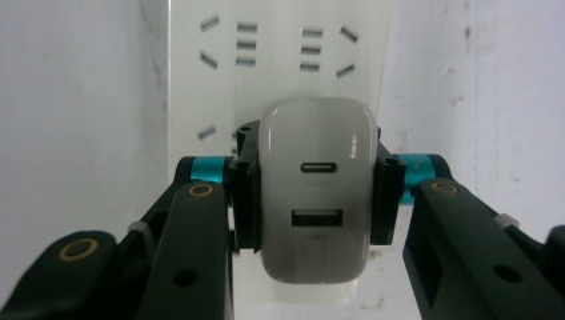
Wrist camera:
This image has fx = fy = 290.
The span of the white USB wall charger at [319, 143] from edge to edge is 1.0 inches.
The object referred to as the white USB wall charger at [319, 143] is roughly 1.7 inches long.
